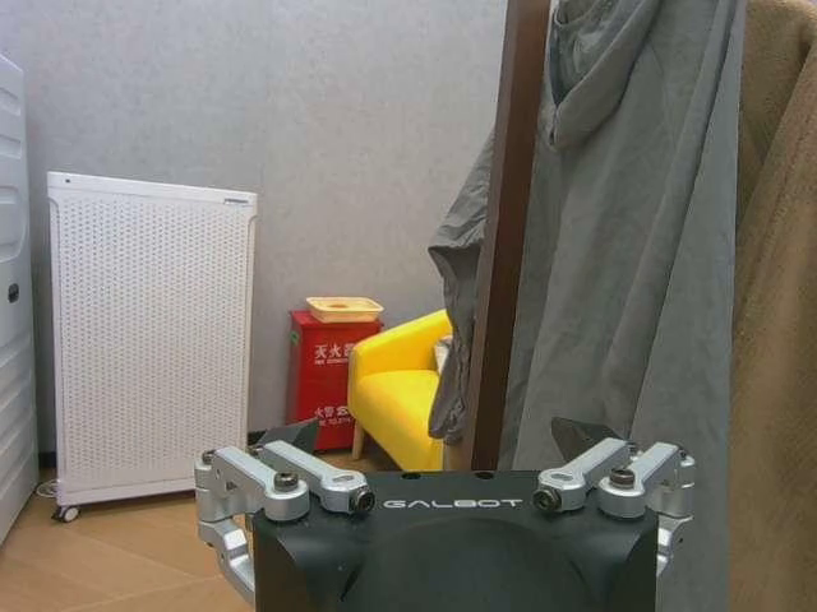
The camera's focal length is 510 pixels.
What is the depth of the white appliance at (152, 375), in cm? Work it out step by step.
Actual size ≈ 102.3 cm
Edge pixels: (152, 184), (152, 494)
Size in pixels = 494 - 184 = 310 px
Distance from the camera = focal length * actual size / size in pixels = 510 * 102.3 / 310 = 168.3 cm
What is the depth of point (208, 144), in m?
1.876
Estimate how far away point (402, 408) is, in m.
1.734
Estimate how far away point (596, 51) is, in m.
0.578
